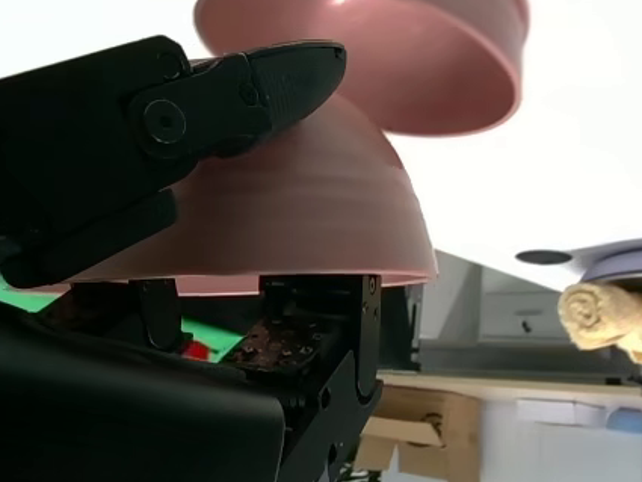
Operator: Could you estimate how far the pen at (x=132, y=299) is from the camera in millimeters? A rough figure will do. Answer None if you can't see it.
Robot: None
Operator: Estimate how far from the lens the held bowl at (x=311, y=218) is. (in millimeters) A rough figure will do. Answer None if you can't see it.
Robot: 119 millimeters
